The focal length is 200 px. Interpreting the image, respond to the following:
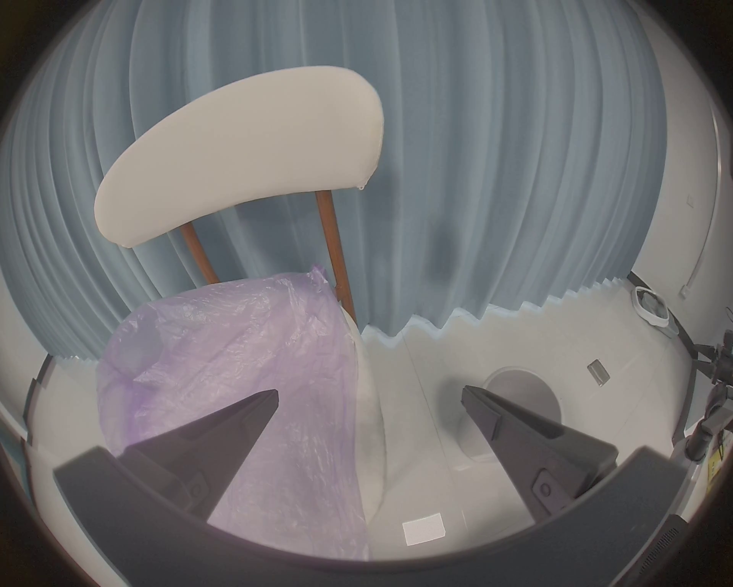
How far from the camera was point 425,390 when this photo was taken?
62.1 cm

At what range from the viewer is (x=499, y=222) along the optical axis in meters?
0.562

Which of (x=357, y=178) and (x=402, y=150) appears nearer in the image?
(x=357, y=178)

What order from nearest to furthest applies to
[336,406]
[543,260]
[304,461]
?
[304,461] < [336,406] < [543,260]

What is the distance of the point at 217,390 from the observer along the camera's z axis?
19.0cm

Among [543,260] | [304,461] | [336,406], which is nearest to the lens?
[304,461]

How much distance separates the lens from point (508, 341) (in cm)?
72.6

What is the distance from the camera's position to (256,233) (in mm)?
451

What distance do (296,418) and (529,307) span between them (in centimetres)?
114.5

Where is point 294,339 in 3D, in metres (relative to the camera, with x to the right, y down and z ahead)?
(-0.097, 0.061, 0.252)

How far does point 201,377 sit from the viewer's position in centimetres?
19.0

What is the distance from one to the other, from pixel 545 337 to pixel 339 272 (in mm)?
965

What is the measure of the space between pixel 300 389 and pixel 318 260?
0.439 meters

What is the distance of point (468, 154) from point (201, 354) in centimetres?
65.4

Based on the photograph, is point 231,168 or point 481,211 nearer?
point 231,168

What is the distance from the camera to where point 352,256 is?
0.556 meters

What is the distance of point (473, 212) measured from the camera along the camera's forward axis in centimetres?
47.3

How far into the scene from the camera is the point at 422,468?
0.431m

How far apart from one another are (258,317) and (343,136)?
0.793ft

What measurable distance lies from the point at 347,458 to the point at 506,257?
733 mm

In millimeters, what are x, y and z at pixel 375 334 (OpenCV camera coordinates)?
(37, 170, 818)

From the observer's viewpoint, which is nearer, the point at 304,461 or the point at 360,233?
the point at 304,461

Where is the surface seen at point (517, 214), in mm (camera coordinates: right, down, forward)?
(479, -250, 505)
